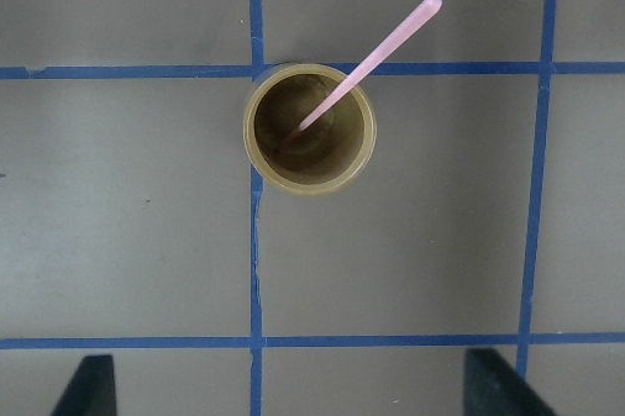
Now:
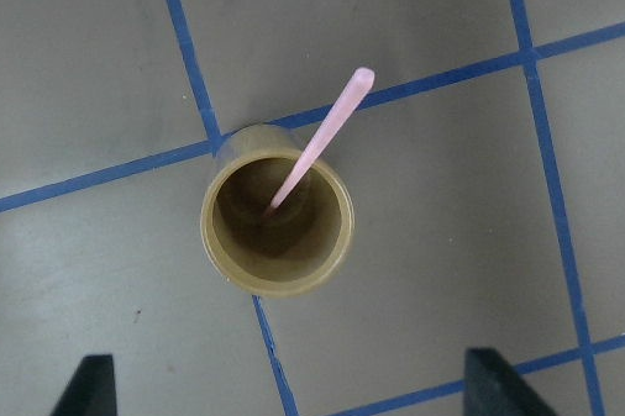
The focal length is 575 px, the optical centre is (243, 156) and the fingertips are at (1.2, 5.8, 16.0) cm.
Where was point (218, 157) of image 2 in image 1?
[258, 79]
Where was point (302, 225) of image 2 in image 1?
[315, 157]
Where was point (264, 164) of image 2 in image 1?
[296, 97]
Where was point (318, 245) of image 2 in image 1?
[331, 167]
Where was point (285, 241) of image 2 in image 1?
[300, 165]
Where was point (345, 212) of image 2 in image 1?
[368, 138]
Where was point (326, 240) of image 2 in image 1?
[341, 162]
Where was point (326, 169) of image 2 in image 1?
[363, 96]
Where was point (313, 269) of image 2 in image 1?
[326, 180]
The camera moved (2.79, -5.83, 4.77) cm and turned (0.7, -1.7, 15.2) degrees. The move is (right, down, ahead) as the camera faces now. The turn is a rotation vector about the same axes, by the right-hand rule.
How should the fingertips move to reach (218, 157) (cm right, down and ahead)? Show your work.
In image 1: (258, 79)
Lens distortion: small
Corrected for the turn = (258, 79) rotated by (-0.7, 1.7, -15.2) degrees = (255, 83)
Disparity in y = 83 - 157 = -74 px
Pixels from centre = 83 - 156 = -73 px
Depth = (focal length · move down - pixels from centre · move ahead) / disparity = (575 · (-5.83) - (-73) · 4.77) / (-74) = (-3352.25 - (-348.21)) / (-74) = -3004.04 / (-74) = 40.6 cm
Right of the camera = (x - centre x) · depth / focal length = (218 - 243) · 40.6 / 575 = -1.8 cm
Down from the camera = (y - centre y) · depth / focal length = (157 - 156) · 40.6 / 575 = 0.1 cm
Offset = (right, down, depth) - fingertips = (-1.8, 0.1, 40.6) - (1.2, 5.8, 16.0) = (-3.0, -5.7, 24.6) cm
Would closing now pinch that exact spot? no
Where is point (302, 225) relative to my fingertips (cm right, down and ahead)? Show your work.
In image 1: (315, 157)
Lens distortion: small
Corrected for the turn = (315, 157) rotated by (-0.7, 1.7, -15.2) degrees = (331, 143)
Disparity in y = 143 - 225 = -82 px
Pixels from centre = 143 - 156 = -13 px
Depth = (focal length · move down - pixels from centre · move ahead) / disparity = (575 · (-5.83) - (-13) · 4.77) / (-82) = (-3352.25 - (-62.01)) / (-82) = -3290.24 / (-82) = 40.1 cm
Right of the camera = (x - centre x) · depth / focal length = (302 - 243) · 40.1 / 575 = 4.1 cm
Down from the camera = (y - centre y) · depth / focal length = (225 - 156) · 40.1 / 575 = 4.8 cm
Offset = (right, down, depth) - fingertips = (4.1, 4.8, 40.1) - (1.2, 5.8, 16.0) = (2.9, -1.0, 24.1) cm
Would closing now pinch that exact spot? no
